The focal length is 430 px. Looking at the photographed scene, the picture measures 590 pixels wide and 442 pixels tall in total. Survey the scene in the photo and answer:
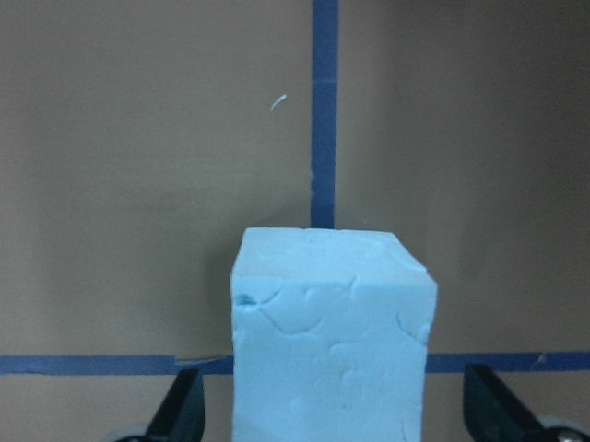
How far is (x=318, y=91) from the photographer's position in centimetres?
16.5

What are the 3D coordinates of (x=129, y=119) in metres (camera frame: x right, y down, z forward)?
(-0.065, -0.040, 0.167)

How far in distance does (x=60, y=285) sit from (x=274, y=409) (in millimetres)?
113

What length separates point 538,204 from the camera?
0.583 feet

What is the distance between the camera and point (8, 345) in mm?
188

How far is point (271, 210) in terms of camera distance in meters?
0.176

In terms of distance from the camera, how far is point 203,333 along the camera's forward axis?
189mm

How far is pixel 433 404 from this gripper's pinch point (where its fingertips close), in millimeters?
70

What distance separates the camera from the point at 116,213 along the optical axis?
0.576 ft

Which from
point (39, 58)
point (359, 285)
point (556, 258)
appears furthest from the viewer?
point (556, 258)

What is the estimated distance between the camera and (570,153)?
0.567 ft

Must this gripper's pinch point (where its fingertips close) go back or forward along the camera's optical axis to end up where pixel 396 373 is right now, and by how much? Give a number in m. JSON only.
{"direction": "back", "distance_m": 0.034}

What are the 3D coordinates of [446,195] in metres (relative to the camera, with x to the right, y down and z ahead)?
(0.061, -0.011, 0.176)

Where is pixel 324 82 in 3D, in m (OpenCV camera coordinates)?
(0.011, -0.054, 0.165)

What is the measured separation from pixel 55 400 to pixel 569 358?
0.774 feet

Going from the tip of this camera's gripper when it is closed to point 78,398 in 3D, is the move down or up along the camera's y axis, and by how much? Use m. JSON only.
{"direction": "down", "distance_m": 0.023}

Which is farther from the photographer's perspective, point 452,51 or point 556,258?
point 556,258

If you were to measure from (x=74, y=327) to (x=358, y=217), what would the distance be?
13.2 cm

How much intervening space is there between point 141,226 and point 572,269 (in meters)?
0.184

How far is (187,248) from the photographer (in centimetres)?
17.9

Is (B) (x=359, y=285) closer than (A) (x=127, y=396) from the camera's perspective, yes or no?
Yes

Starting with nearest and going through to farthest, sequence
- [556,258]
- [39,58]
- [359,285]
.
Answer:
[359,285]
[39,58]
[556,258]

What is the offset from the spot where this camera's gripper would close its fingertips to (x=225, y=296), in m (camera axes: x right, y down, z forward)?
(-0.044, -0.025, 0.025)

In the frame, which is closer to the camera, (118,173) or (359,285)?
(359,285)

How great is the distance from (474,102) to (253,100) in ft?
0.282

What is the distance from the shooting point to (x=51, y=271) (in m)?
0.181

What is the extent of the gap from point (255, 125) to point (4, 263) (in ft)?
0.398
